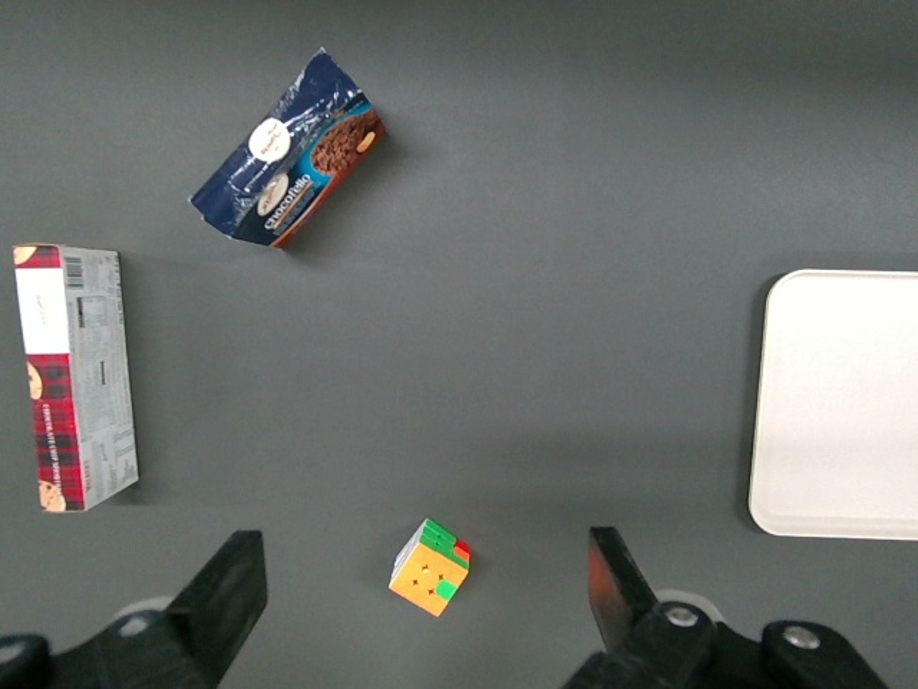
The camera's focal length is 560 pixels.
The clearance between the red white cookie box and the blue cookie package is 4.9 inches.
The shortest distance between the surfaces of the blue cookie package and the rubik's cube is 11.5 inches.
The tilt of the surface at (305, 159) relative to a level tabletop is 83°.
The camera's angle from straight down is 6°.
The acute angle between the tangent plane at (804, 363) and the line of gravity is 89°.
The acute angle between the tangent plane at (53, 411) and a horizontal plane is 1°.
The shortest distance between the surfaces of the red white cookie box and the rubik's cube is 10.6 inches.
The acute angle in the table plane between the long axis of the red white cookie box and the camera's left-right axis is 89°.
